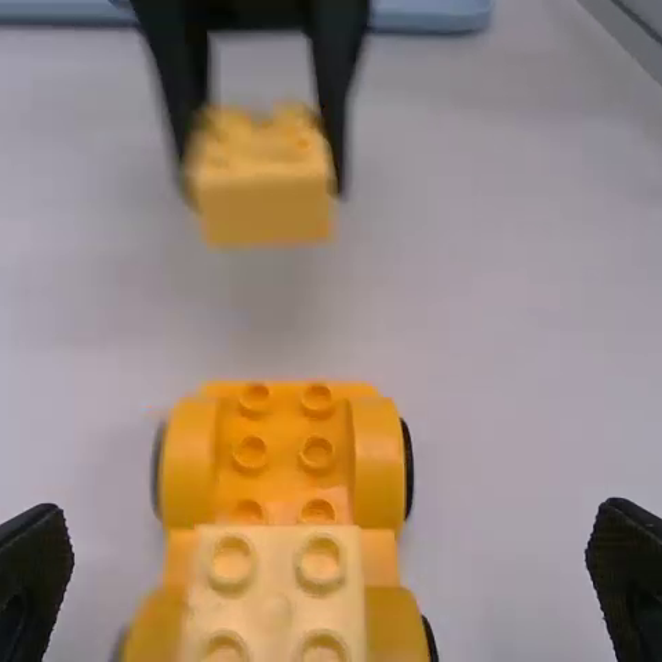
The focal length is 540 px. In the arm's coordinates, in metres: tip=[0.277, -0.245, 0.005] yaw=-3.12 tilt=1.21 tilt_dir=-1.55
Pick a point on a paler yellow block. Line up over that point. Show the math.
Paler yellow block: pixel (276, 593)
Going straight down, the gripper lands at: (332, 550)
Offset right in the picture: about -0.010 m
Offset up in the picture: about -0.008 m
Picture right, in the arm's axes = (cos(yaw), sin(yaw)) = (cos(-3.12), sin(-3.12)) = (-1.000, -0.022)
Picture up, in the arm's axes = (-sin(yaw), cos(yaw)) = (0.022, -1.000)
Move = offset right * picture right + offset up * picture up = -0.010 * (-1.000, -0.022) + (-0.008) * (0.022, -1.000) = (0.010, 0.008) m
Goal = tip + move = (0.277, -0.245) + (0.010, 0.008) = (0.287, -0.237) m
Distance to move = sqrt(0.010^2 + 0.008^2) = 0.013 m
Lined up to begin with (within 0.02 m)? 0.013 < 0.02, so yes
